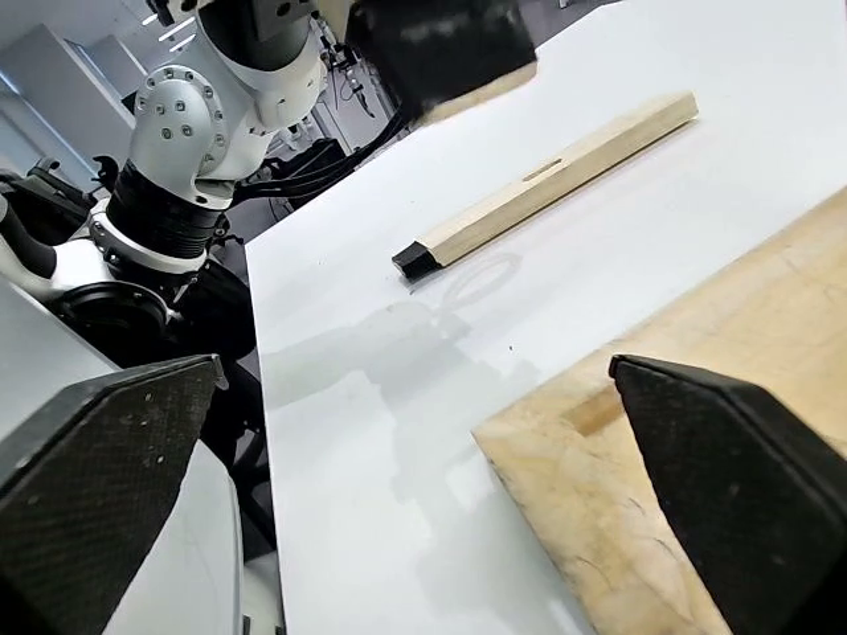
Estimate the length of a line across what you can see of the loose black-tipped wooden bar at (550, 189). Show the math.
True size ≈ 2.6 cm
Opposite edges: (539, 170), (557, 200)
Apparent size = √((557 - 539)² + (200 - 170)²) = 35 px
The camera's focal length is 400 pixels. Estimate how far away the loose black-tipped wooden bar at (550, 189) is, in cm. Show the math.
Depth = focal length · true size / apparent size = 400 · 2.6 / 35 = 29.7 cm
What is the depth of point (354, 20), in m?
0.09
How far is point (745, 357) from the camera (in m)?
0.13
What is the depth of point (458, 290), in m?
0.28
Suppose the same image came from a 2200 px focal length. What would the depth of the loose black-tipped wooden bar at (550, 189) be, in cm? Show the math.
Depth = focal length · true size / apparent size = 2200 · 2.6 / 35 = 163.4 cm
